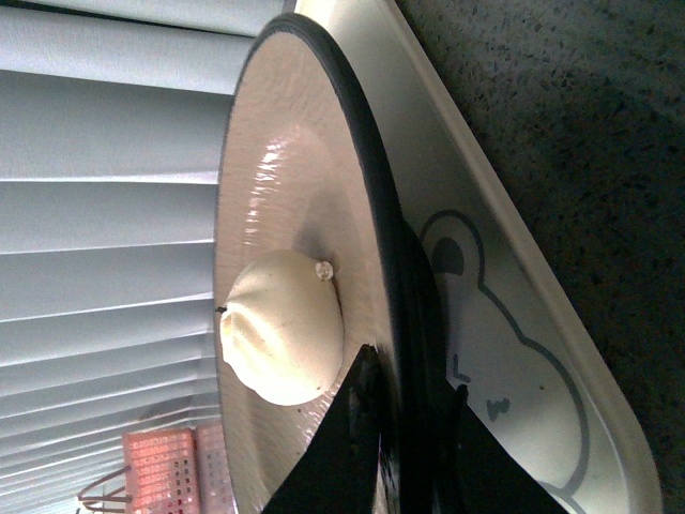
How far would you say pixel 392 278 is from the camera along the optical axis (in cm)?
7.2

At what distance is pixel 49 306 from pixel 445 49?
59.1cm

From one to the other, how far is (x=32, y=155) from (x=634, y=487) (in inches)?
16.65

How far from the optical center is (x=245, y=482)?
0.762ft

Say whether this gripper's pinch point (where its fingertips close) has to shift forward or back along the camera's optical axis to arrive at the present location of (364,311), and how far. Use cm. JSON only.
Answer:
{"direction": "forward", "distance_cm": 4.2}

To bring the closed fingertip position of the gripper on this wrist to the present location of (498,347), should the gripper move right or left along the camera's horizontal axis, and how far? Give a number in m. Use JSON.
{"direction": "right", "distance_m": 0.037}

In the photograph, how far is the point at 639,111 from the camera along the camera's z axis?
0.287 ft

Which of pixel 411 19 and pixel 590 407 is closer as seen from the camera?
pixel 590 407

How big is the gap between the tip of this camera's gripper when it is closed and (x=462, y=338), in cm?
4.7

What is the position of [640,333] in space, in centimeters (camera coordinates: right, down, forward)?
(6.3, 1.5, 9.0)

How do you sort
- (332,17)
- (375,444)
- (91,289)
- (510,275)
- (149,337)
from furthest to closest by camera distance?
(149,337) → (91,289) → (332,17) → (510,275) → (375,444)

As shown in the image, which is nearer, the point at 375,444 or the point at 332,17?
the point at 375,444

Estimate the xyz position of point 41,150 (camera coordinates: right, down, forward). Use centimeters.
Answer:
(-24.4, -9.0, 34.2)

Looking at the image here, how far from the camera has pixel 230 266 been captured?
262 mm

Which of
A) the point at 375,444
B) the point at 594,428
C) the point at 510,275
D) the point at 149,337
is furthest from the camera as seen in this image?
the point at 149,337

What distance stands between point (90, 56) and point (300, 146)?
0.22 m

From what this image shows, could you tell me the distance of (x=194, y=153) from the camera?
390 millimetres

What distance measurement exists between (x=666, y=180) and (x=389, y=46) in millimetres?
109

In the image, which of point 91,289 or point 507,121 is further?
point 91,289

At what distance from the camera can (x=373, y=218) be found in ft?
0.25

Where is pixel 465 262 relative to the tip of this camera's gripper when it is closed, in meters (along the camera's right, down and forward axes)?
(0.030, -0.022, 0.033)

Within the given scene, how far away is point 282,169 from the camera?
0.626ft

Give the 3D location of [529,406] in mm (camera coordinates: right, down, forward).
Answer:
(49, 38, 112)

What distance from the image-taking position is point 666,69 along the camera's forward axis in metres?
0.08

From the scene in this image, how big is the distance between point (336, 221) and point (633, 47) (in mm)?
98

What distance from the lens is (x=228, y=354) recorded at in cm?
16.3

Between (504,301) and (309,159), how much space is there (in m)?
0.09
